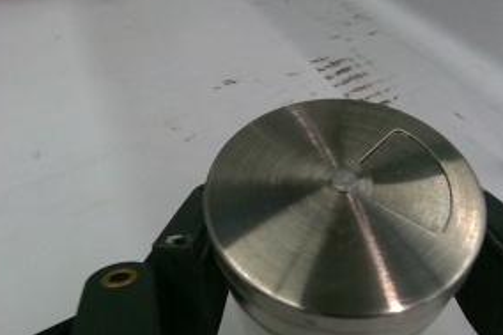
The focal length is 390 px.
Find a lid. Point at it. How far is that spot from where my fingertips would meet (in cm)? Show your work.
Where the fingertips would meet: at (329, 206), depth ≈ 11.2 cm
Lid: at (344, 199), depth ≈ 6.2 cm
Ahead = object depth − fingertip depth = 6.2 − 11.2 = -5.0 cm
Right of the fingertips ≈ -0.1 cm
Down from the fingertips ≈ -0.4 cm
Straight-line distance = √(ahead² + right² + down²) = √((-5.0)² + (-0.1)² + (-0.4)²) = 5.0 cm
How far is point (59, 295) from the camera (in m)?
0.16
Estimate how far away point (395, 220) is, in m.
0.06
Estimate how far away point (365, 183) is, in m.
0.07
